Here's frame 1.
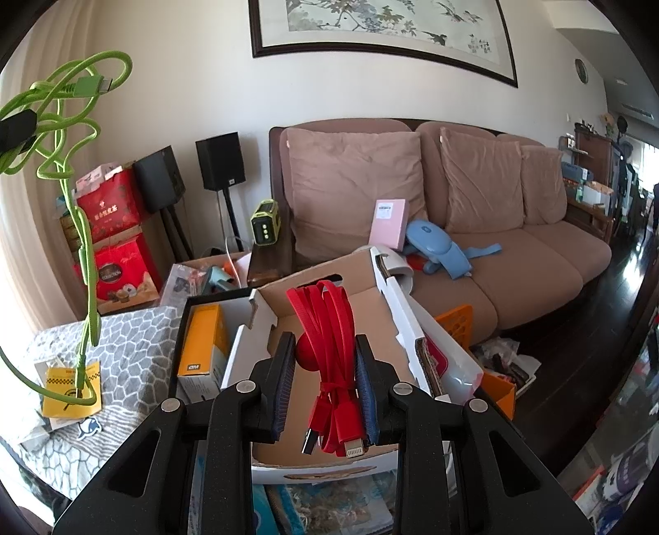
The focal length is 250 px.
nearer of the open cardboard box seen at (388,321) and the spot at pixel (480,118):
open cardboard box seen at (388,321)
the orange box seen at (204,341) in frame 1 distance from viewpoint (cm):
26.6
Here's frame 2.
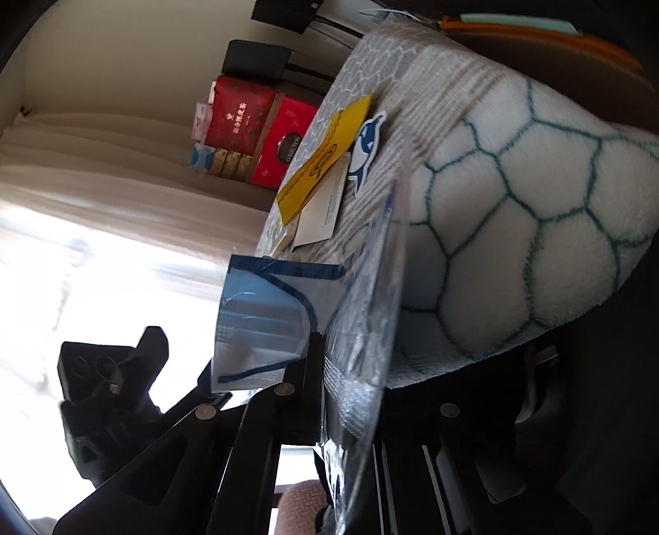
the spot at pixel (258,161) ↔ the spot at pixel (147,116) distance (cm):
89.1
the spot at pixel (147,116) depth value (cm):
92.2
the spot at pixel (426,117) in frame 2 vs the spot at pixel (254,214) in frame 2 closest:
spot at pixel (426,117) in frame 2
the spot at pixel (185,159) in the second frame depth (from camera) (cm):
88.1
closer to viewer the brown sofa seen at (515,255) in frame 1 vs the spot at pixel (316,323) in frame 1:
spot at pixel (316,323) in frame 1
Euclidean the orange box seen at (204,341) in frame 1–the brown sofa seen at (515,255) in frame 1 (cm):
106.9
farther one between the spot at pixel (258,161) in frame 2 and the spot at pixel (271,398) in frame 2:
spot at pixel (258,161) in frame 2
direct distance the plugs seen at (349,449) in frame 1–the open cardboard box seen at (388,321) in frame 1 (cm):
23.5
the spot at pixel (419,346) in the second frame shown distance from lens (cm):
7.1
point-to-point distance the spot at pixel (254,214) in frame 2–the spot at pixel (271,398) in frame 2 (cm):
80.1
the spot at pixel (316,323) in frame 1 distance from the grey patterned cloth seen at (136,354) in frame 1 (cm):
39.3
